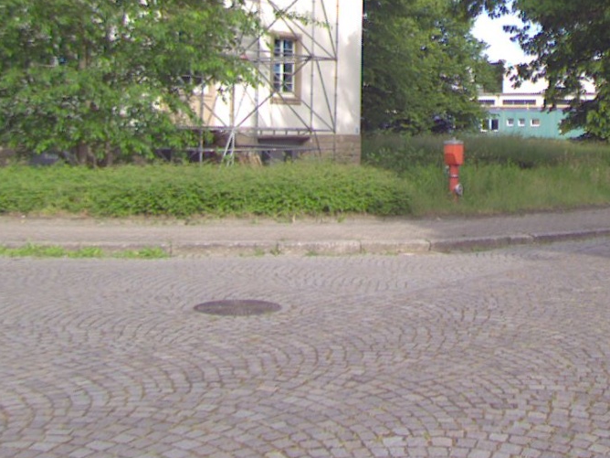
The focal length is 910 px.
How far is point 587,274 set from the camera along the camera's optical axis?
9.39 metres

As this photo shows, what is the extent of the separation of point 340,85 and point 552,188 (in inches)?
612

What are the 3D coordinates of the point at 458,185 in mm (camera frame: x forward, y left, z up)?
(15771, -2724, 730)

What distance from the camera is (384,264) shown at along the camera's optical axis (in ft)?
35.1

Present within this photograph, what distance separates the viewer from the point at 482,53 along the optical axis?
6445 cm

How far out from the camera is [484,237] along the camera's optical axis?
12835 mm

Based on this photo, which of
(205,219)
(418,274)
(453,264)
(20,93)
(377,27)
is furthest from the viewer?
(377,27)

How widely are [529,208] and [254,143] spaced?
14.2m

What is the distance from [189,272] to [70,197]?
4.90m

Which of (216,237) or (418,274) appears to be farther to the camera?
(216,237)

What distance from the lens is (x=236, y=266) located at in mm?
10266

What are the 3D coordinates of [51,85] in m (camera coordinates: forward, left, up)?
(15.63, 4.20, 2.33)

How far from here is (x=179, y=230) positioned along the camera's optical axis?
42.3 feet

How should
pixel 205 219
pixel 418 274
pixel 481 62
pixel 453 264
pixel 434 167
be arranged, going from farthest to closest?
1. pixel 481 62
2. pixel 434 167
3. pixel 205 219
4. pixel 453 264
5. pixel 418 274

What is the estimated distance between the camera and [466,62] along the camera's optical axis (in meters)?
61.4

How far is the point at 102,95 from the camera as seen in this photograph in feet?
51.1

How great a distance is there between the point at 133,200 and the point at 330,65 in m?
18.3

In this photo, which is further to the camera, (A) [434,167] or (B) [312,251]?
(A) [434,167]

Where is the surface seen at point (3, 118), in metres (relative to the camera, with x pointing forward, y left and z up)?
(18.20, 5.77, 2.09)

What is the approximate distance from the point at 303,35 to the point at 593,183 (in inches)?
538

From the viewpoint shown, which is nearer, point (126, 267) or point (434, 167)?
point (126, 267)

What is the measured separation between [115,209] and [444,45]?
4984 centimetres

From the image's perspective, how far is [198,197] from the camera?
13826 mm
